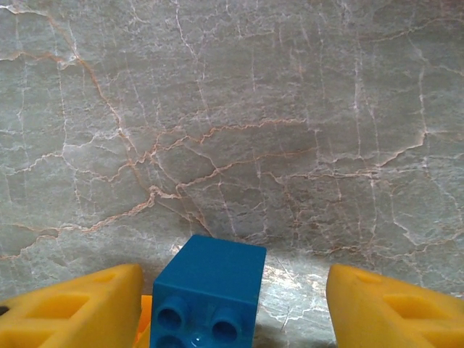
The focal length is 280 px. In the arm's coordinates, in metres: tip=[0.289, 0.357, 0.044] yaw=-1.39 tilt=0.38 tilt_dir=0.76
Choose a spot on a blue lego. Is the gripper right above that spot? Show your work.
Blue lego: pixel (210, 290)
Spot straight below the gripper: (236, 278)
Offset right in the picture ≈ -0.005 m
Offset up in the picture ≈ 0.002 m
Picture right, in the arm's axes = (cos(yaw), sin(yaw)) = (cos(-1.39), sin(-1.39)) = (0.180, -0.984)
Picture up, in the arm's axes = (-sin(yaw), cos(yaw)) = (0.984, 0.180)
Move = offset right × picture right + offset up × picture up = -0.005 × (0.180, -0.984) + 0.002 × (0.984, 0.180) = (0.001, 0.005) m
Goal = tip + move = (0.289, 0.357) + (0.001, 0.005) = (0.290, 0.362) m
Distance to move = √(0.001² + 0.005²) = 0.005 m
Lined up (within 0.02 m)? 0.005 < 0.02, so yes
